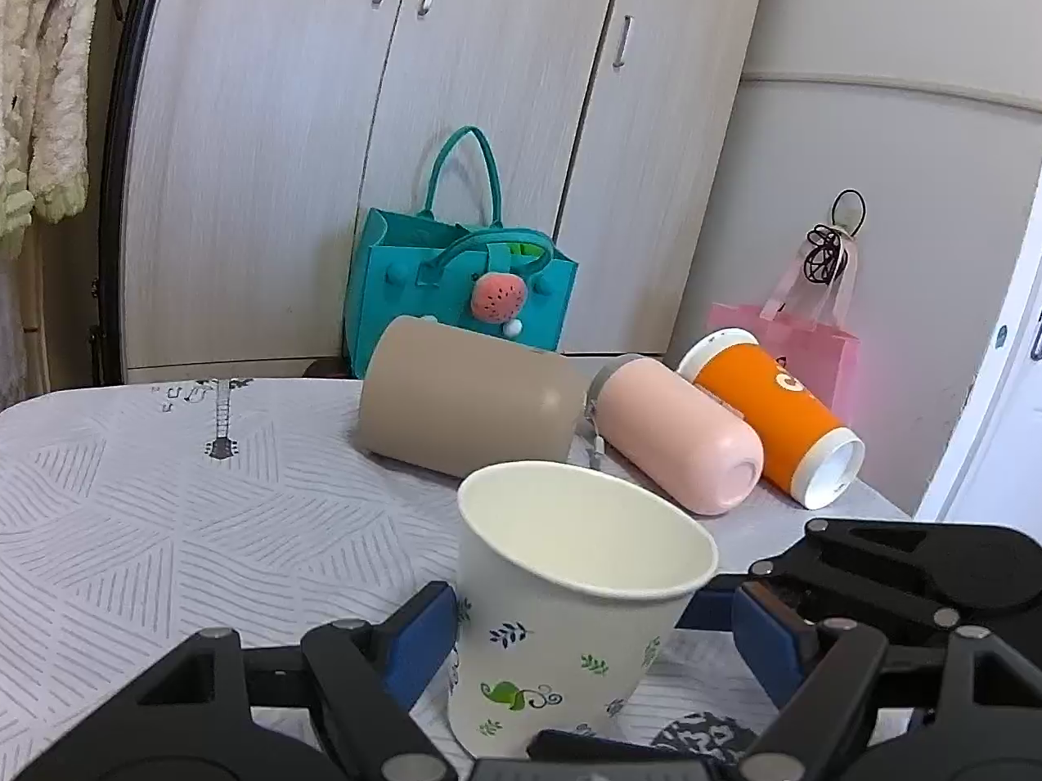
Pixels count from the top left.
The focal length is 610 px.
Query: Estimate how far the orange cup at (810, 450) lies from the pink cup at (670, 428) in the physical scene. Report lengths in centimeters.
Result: Roughly 10 cm.
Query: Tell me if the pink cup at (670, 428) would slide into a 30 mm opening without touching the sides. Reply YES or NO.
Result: NO
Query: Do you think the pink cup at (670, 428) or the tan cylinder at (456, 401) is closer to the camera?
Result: The tan cylinder.
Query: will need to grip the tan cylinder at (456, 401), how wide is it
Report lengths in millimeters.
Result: Probably around 72 mm.
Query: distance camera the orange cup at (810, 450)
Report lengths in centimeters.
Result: Depth: 38 cm.
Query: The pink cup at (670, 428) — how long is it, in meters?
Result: Looks like 0.12 m.
